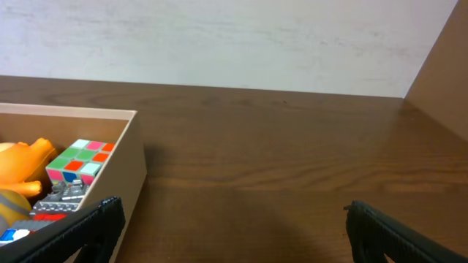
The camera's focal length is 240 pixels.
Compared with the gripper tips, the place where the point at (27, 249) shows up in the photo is lower.
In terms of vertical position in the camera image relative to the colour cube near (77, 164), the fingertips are further down.
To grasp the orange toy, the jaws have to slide left.
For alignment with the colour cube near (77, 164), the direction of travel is left.
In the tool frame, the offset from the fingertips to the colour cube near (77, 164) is 16.5 cm left, 6.6 cm down and 13.9 cm forward.
